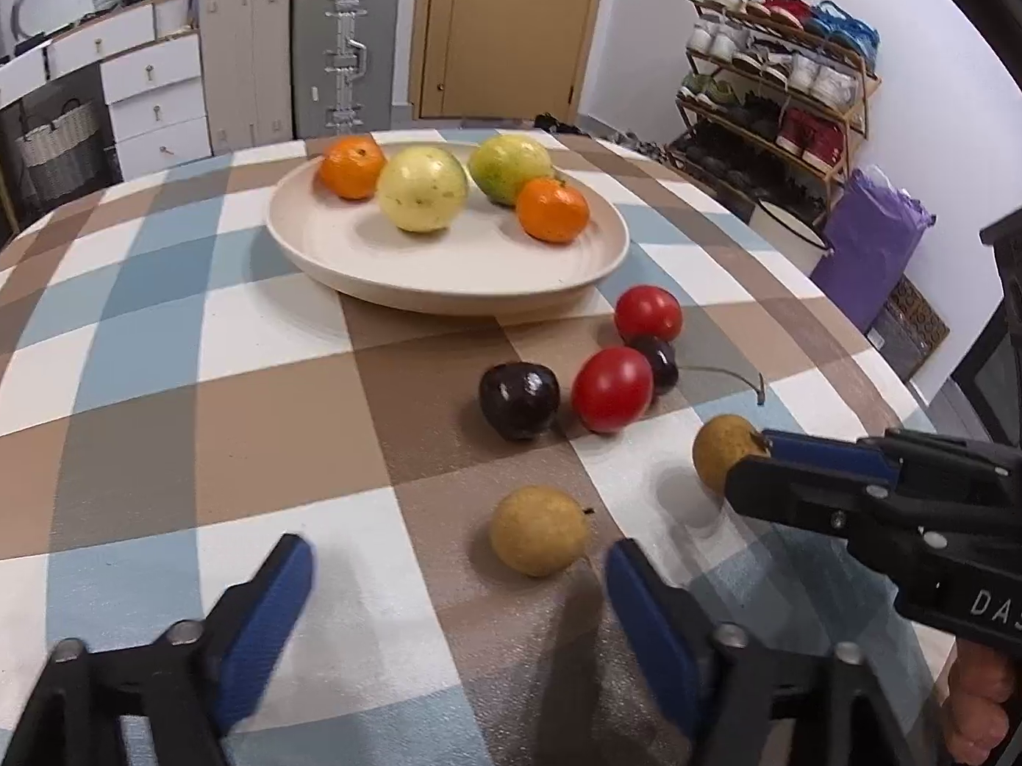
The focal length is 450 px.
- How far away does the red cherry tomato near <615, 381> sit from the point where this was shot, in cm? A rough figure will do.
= 18
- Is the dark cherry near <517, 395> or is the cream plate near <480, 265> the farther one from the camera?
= cream plate
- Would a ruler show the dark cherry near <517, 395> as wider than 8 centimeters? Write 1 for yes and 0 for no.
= 0
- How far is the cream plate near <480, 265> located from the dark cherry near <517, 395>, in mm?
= 131
